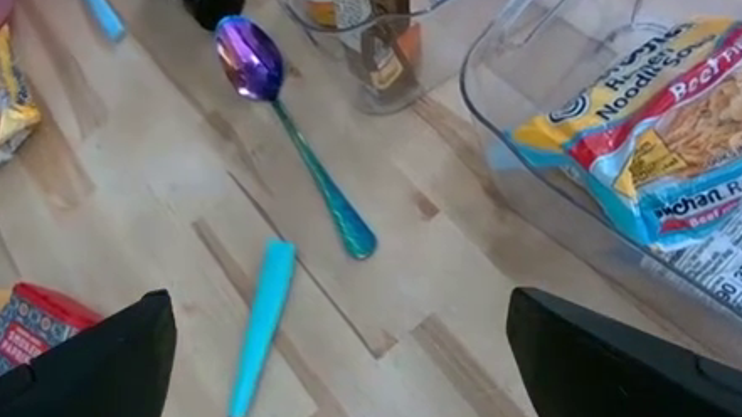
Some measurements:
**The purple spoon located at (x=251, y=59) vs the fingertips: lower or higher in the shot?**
Higher.

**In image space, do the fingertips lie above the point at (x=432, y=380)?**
Yes.

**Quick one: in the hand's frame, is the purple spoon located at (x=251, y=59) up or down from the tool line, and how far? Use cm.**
Up: 2.9 centimeters.

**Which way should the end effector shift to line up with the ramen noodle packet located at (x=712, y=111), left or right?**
Right.

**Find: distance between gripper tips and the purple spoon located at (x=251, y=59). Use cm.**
31.1 centimeters.

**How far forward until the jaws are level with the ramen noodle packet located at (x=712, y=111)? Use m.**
0.150 meters.

